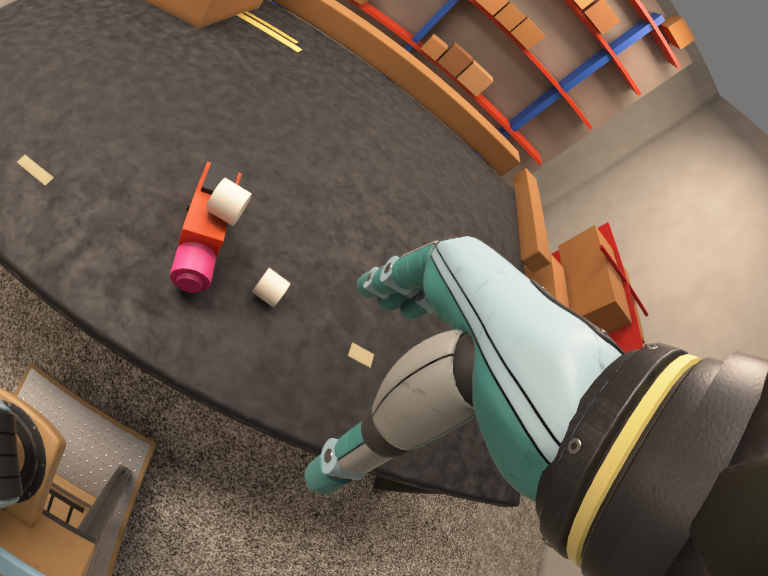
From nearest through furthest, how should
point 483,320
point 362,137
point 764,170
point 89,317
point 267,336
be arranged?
point 483,320
point 89,317
point 267,336
point 362,137
point 764,170

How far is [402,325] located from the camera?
1.018m

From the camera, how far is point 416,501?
5.384 feet

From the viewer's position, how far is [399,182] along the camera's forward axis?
1314 millimetres

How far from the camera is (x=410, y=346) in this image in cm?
100.4

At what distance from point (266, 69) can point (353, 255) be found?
0.851 metres

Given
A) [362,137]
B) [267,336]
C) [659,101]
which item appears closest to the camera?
[267,336]

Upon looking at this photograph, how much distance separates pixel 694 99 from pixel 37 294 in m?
5.268

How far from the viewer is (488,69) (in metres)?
2.646

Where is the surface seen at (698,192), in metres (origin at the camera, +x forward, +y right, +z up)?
(2.348, 3.047, 0.925)

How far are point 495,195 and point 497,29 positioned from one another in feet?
5.911

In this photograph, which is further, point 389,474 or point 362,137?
point 362,137

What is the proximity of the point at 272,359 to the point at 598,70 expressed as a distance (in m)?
3.415

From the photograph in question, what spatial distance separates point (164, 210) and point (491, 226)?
4.607 ft

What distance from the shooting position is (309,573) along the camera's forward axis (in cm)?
116.2

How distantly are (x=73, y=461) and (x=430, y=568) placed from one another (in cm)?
177.1

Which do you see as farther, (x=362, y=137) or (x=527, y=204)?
(x=527, y=204)

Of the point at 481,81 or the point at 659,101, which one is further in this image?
the point at 659,101

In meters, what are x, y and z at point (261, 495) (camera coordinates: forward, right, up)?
(1.228, -0.511, -0.865)

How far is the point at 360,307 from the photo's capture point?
3.124 ft

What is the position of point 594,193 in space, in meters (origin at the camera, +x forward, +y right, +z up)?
(3.674, 2.584, 1.160)

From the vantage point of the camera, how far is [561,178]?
13.007 ft

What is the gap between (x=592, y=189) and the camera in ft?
12.252
